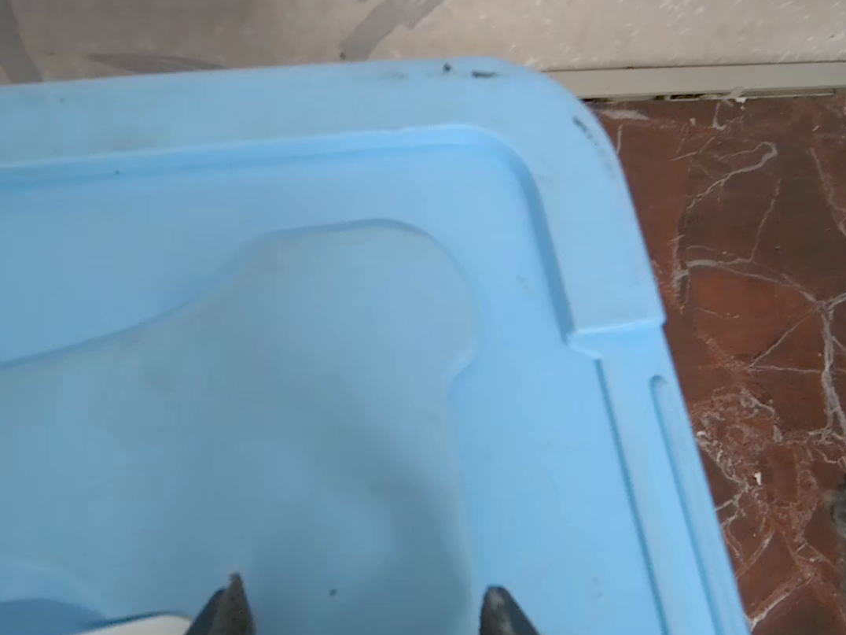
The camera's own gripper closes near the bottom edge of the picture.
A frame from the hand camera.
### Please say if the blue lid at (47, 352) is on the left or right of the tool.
Aligning the TCP with the blue lid at (47, 352) requires a shift to the left.

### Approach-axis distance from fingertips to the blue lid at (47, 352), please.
Measured along the approach axis, the fingertips are short of the blue lid at (47, 352) by 37 millimeters.

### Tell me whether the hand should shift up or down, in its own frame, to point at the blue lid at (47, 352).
In the gripper's frame, the vertical direction toward the blue lid at (47, 352) is up.

